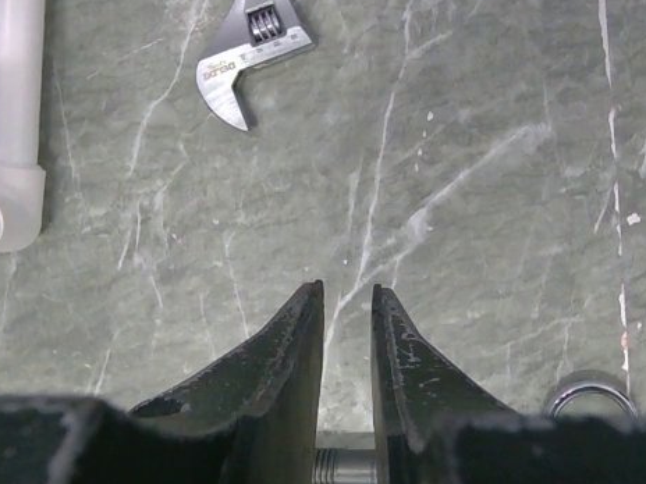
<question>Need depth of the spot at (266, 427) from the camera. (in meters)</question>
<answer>It's about 0.073 m away.</answer>
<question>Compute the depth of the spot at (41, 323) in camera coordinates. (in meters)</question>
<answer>The spot at (41, 323) sits about 0.378 m away.</answer>
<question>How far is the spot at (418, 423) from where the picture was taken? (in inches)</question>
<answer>The depth is 2.8 in.</answer>
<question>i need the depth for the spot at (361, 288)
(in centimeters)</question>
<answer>The depth is 34.8 cm.</answer>
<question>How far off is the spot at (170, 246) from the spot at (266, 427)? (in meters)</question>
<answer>My estimate is 0.301 m.</answer>
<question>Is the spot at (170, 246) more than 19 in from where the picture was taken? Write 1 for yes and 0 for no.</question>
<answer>0</answer>
